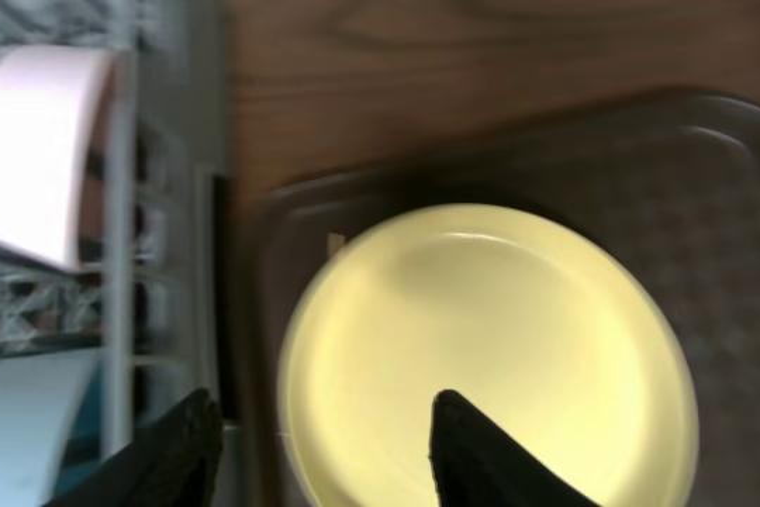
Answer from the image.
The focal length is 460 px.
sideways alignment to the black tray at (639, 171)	0.172 metres to the right
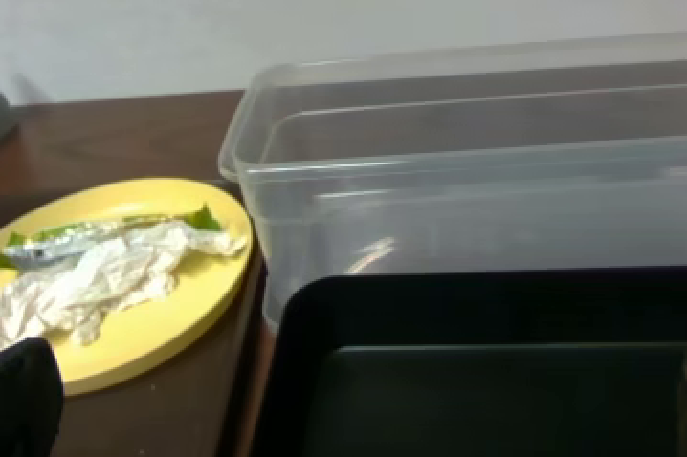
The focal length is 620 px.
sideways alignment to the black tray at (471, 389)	0.052 metres to the right
